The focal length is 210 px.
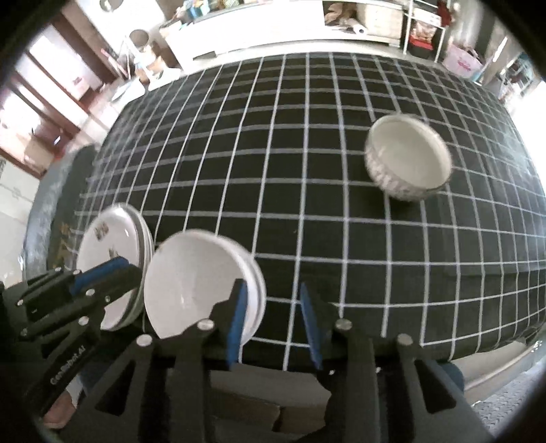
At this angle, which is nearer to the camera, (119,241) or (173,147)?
(119,241)

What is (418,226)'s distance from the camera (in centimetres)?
20.3

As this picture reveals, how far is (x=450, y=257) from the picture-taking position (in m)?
0.183

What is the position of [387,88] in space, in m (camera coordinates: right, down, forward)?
(0.207, -0.258, 0.270)

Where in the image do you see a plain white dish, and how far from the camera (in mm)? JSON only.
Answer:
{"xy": [191, 283], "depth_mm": 190}

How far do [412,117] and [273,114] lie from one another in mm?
229

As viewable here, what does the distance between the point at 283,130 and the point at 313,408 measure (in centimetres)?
64.5

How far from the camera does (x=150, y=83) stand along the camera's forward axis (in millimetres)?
1147

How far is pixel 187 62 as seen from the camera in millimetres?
1206

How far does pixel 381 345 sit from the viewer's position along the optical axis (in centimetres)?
6.8

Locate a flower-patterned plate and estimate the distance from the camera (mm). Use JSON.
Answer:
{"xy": [109, 239], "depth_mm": 265}

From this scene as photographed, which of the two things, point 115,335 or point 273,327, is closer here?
point 273,327

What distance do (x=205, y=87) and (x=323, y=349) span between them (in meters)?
0.491

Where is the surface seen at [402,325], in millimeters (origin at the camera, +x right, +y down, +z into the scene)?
(140, 102, 177)

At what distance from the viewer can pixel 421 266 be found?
190mm

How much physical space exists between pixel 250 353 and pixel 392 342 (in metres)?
0.177

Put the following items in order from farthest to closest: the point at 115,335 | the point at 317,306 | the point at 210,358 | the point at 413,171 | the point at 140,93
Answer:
the point at 140,93
the point at 115,335
the point at 413,171
the point at 317,306
the point at 210,358

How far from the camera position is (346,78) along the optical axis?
0.291 meters

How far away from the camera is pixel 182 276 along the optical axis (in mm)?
188

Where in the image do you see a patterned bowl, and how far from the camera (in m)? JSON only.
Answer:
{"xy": [408, 157], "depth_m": 0.187}
